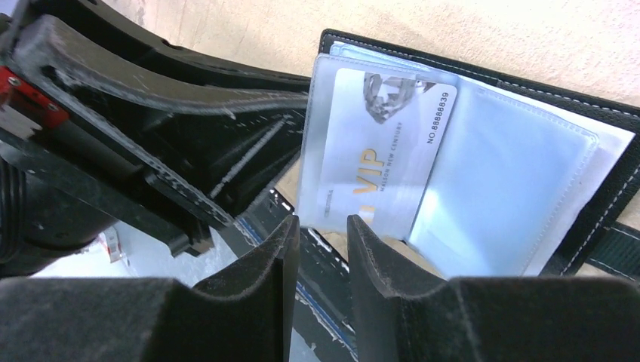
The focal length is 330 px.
<question>Express the location of the pale VIP card relative to the camera as a 3D vector in cm, with the axes being x right, y down, z forward.</question>
<answer>(2.9, -3.5, 14.8)</answer>
